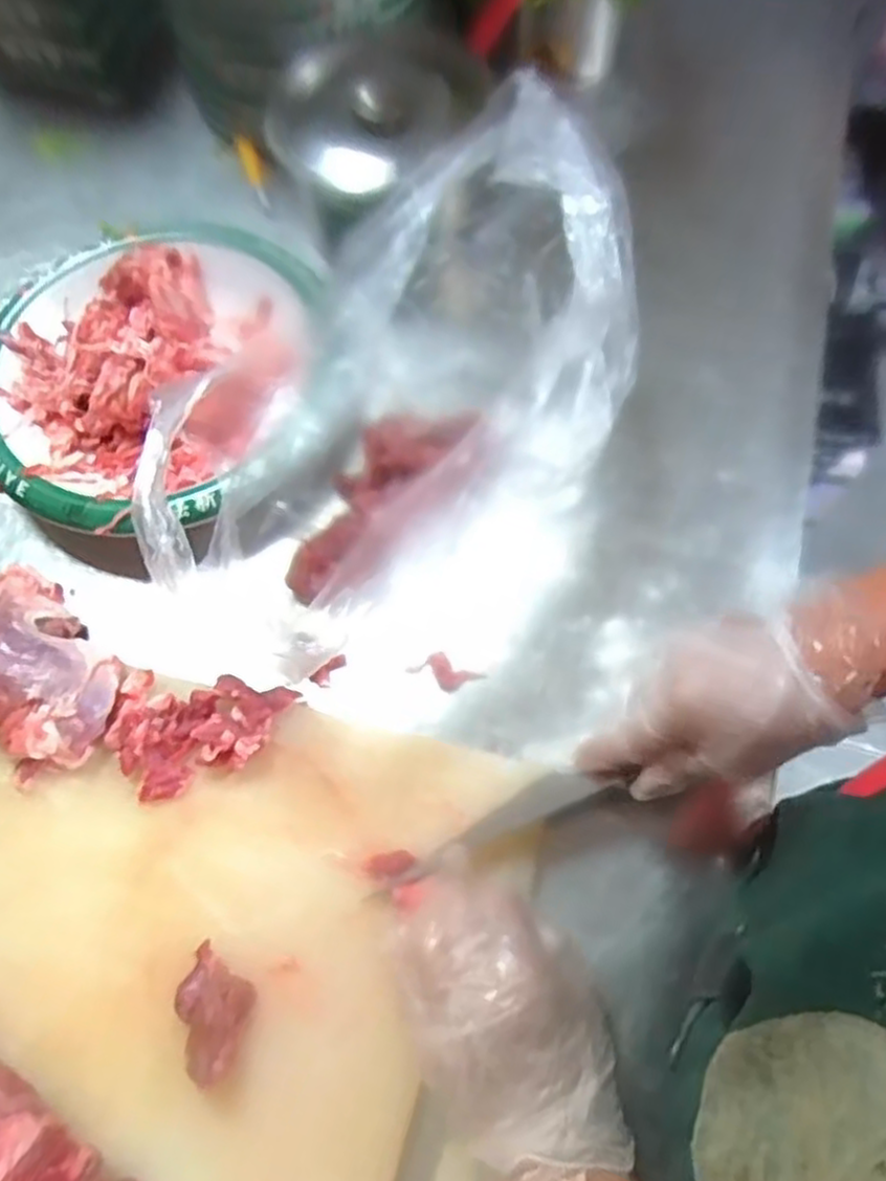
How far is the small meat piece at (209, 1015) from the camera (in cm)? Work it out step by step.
Opposite edges: (208, 941), (201, 1087)
Actual size: about 7.1 cm
Size in the image = sqrt((208 - 201)^2 + (1087 - 941)^2) = 146 px
Focal length: about 770 px
Depth = focal length * actual size / size in the image = 770 * 7.1 / 146 = 37.4 cm
